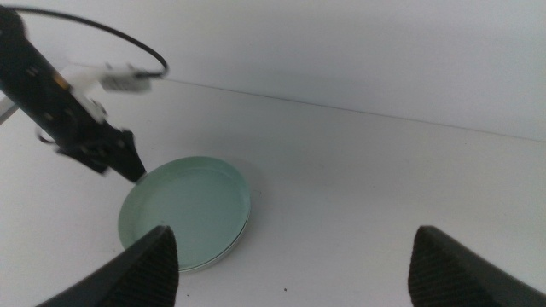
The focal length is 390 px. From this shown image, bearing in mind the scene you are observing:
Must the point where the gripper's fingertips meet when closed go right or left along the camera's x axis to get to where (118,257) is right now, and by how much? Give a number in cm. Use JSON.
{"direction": "left", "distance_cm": 4.5}

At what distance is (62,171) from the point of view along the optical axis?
25.17 inches

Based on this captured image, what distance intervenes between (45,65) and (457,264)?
43.6cm

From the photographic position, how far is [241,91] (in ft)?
2.44

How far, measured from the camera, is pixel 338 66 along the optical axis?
638 mm

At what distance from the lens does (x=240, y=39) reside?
65.9cm

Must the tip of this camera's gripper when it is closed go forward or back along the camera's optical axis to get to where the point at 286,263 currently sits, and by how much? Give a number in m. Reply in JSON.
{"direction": "forward", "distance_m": 0.391}

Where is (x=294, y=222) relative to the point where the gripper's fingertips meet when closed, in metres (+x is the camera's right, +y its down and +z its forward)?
(0.024, 0.068, 0.432)

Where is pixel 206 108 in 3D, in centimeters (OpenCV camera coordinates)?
(-12.3, -8.1, 71.5)

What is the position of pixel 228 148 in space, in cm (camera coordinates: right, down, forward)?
(-7.6, -0.6, 64.9)

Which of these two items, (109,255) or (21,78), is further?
(109,255)

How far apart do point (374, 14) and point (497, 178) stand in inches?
11.88

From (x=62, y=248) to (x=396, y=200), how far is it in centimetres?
48.0

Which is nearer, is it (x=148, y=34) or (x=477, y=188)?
(x=477, y=188)

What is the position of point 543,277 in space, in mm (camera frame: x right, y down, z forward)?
(331, 153, 471)

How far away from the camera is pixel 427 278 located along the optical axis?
4.18 inches

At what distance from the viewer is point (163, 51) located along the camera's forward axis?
29.35 inches

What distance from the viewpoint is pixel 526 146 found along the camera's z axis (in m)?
0.60

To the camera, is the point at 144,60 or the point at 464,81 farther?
the point at 144,60

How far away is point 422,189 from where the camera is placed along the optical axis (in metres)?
0.57

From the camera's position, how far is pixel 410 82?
2.024 feet

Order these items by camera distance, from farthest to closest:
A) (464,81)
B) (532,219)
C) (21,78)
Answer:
1. (464,81)
2. (532,219)
3. (21,78)

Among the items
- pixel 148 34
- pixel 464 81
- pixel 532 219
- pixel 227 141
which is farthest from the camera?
pixel 148 34

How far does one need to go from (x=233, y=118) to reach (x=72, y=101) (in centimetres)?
30.6

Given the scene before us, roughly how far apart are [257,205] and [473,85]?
1.220 feet

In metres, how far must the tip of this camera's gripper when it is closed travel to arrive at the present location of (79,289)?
0.06

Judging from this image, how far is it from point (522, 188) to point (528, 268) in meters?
0.13
